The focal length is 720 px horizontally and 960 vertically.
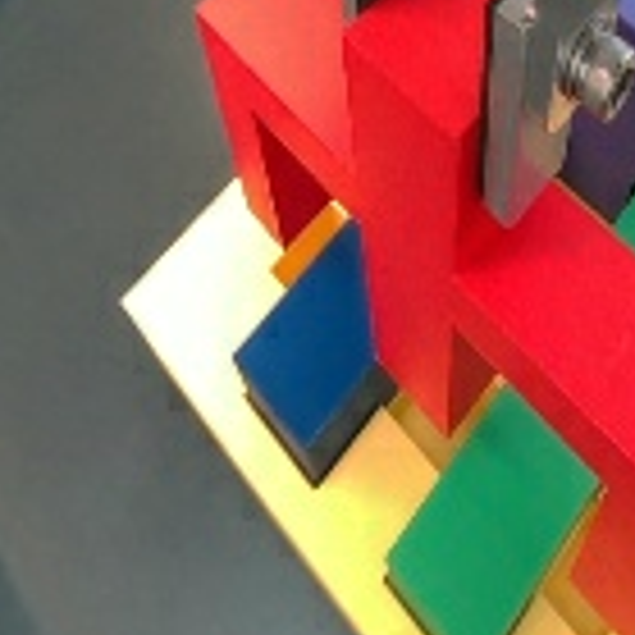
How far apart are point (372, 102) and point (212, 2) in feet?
0.244

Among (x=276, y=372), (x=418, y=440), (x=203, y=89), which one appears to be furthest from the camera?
(x=203, y=89)

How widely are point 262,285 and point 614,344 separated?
16.6 centimetres

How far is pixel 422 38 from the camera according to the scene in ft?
0.445

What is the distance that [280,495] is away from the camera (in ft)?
0.839

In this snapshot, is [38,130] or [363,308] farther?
[38,130]

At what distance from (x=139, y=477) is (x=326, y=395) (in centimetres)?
12.4

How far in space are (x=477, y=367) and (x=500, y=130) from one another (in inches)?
3.33

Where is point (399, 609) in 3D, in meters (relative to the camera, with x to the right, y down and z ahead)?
(0.028, 0.072, 0.237)

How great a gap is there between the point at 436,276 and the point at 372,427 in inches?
4.14

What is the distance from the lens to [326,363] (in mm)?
239

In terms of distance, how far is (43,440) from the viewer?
13.28 inches

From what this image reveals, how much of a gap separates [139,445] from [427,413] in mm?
161

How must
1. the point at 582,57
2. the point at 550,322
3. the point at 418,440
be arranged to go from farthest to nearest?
the point at 418,440, the point at 550,322, the point at 582,57

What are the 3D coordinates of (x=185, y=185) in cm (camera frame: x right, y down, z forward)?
(-6.7, -5.1, 37.4)

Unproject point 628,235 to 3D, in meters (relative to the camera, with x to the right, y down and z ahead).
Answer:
(0.109, -0.022, 0.239)

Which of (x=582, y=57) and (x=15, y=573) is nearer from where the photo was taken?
(x=582, y=57)

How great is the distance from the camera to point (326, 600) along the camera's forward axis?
29.5 cm

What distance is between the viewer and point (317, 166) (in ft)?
0.601

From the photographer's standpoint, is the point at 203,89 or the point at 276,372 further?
the point at 203,89

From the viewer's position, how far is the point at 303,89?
0.593 feet

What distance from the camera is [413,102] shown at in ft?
0.428

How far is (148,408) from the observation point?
0.335 m
